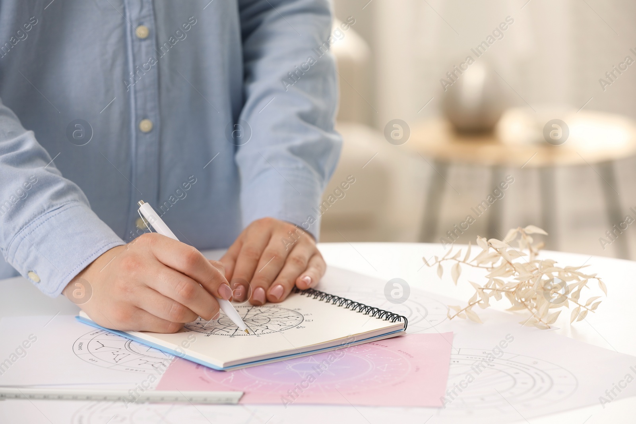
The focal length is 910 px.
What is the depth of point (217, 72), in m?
0.885
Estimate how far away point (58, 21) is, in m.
0.792
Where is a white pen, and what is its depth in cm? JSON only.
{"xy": [169, 233], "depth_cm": 66.5}
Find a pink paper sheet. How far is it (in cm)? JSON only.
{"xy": [335, 376], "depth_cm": 57.8}
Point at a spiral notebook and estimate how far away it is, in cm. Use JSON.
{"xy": [275, 332], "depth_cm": 63.6}
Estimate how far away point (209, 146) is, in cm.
90.3
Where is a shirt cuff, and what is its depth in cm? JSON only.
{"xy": [60, 245], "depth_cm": 66.8}
